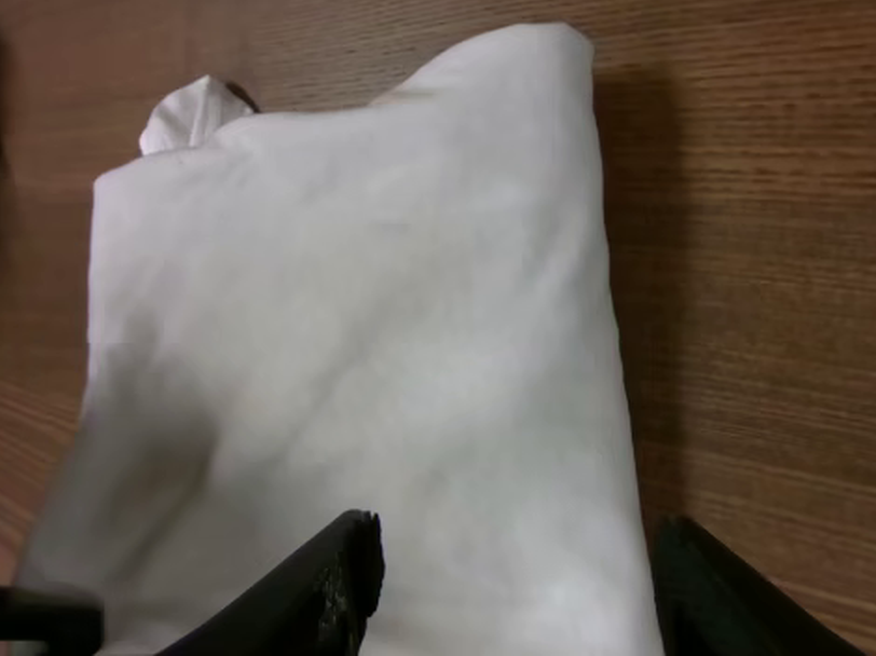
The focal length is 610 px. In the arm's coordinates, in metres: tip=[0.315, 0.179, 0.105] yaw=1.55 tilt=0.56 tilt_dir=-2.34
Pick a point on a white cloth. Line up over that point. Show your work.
White cloth: pixel (355, 328)
Going straight down, the gripper lands at: (637, 430)
Error right in the image ~ -0.099 m
Error up in the image ~ 0.025 m
Image right, in the arm's axes = (cos(yaw), sin(yaw)) = (cos(1.55), sin(1.55)) = (0.021, 1.000)
Image up, in the arm's axes = (-sin(yaw), cos(yaw)) = (-1.000, 0.021)
Move = error right * image right + error up * image up = -0.099 * (0.021, 1.000) + 0.025 * (-1.000, 0.021) = (-0.027, -0.098) m
Goal = tip + move = (0.315, 0.179) + (-0.027, -0.098) = (0.288, 0.081) m
Distance to move = sqrt((-0.027)**2 + (-0.098)**2) = 0.102 m
Lined up before the move (within 0.02 m)? 0.102 >= 0.02, so no
